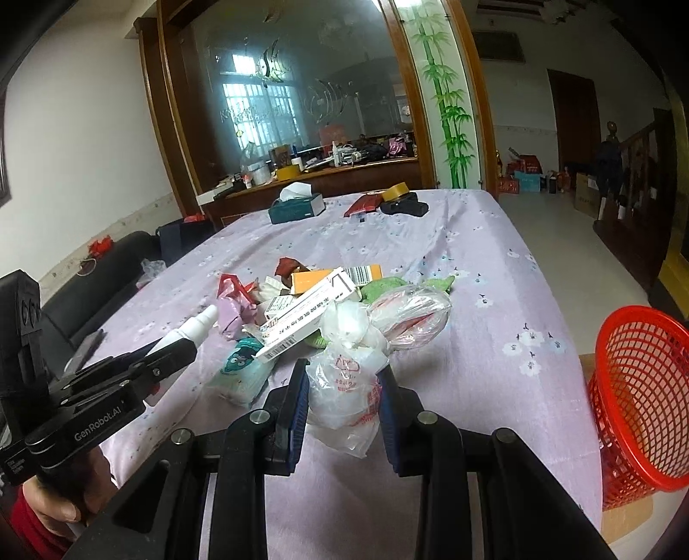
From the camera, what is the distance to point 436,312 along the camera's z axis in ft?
0.394

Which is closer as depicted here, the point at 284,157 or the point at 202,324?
the point at 202,324

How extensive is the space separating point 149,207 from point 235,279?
169.0 cm

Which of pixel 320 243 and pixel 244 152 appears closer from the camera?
pixel 320 243

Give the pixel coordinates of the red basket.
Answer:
(641, 388)

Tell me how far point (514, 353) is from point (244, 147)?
154.0 centimetres

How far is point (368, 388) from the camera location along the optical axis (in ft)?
0.332

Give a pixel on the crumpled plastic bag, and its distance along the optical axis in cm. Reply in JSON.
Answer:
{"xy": [345, 384], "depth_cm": 9.9}

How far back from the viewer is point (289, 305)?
26.8cm

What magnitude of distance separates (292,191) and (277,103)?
0.736 meters

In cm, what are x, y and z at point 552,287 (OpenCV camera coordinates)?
(139.8, -7.2, 132.1)

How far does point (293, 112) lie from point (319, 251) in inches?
38.55

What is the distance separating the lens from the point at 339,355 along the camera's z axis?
0.348 feet

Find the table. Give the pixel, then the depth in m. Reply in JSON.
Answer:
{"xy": [495, 345], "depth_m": 0.209}

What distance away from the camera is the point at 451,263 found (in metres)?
0.351

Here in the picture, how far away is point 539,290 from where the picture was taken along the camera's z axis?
250mm

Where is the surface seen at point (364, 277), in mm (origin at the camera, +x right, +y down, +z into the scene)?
(28, -23, 295)

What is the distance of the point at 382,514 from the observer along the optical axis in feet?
0.394

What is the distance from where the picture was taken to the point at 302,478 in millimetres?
153

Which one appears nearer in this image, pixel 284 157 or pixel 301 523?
pixel 301 523
